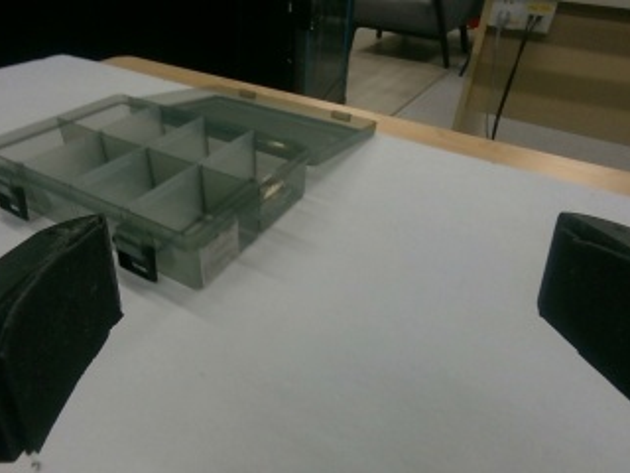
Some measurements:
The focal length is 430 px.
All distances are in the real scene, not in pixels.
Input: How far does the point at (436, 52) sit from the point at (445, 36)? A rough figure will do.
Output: ~0.4m
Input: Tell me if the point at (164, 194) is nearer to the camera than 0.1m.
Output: no
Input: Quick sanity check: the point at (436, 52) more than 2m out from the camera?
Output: yes
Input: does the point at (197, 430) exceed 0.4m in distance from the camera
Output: no
